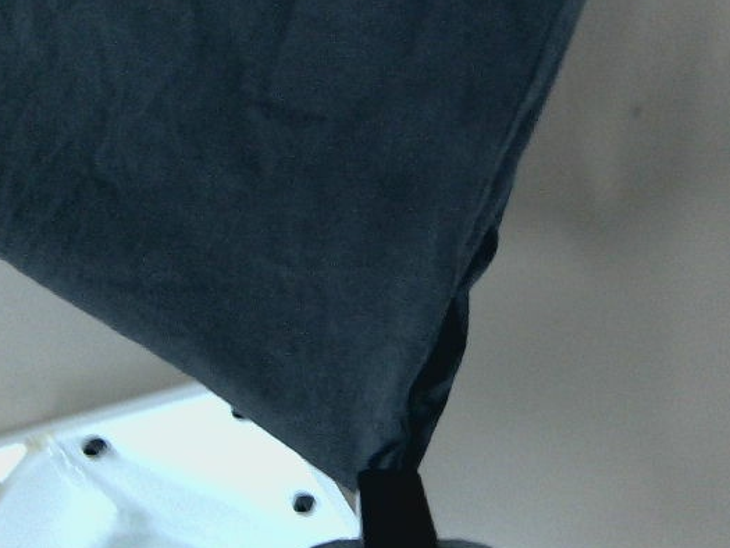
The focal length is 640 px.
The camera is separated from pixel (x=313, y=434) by 19.6 cm.
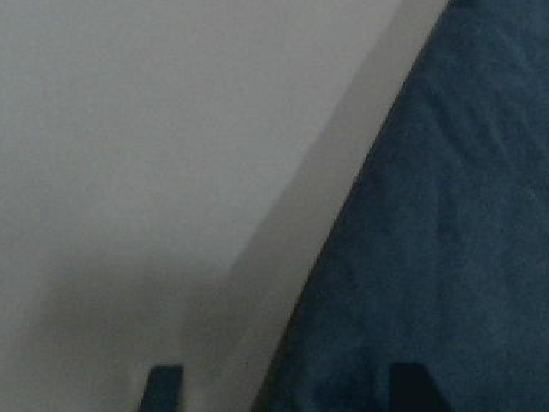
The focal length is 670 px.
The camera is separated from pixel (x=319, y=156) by 19.0 cm.
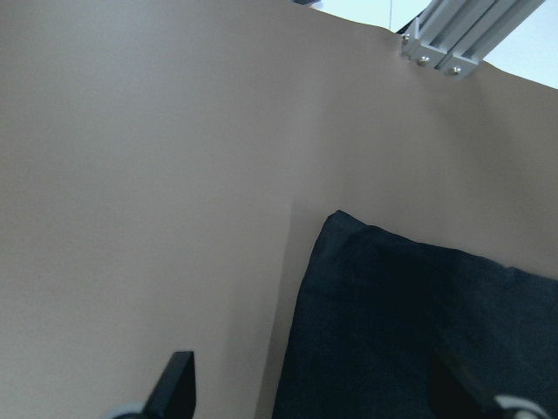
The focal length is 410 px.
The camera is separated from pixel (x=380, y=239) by 30.3 cm.
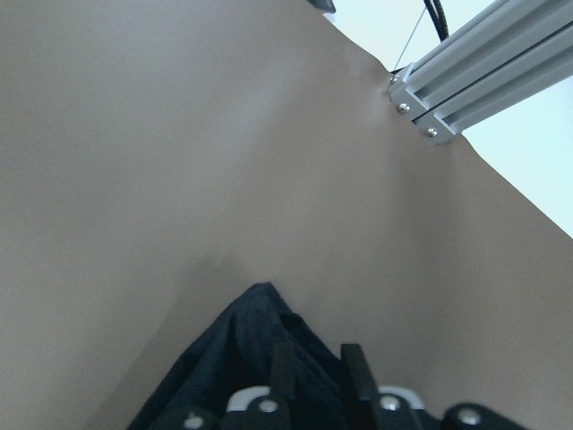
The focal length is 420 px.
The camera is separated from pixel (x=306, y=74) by 32.4 cm.
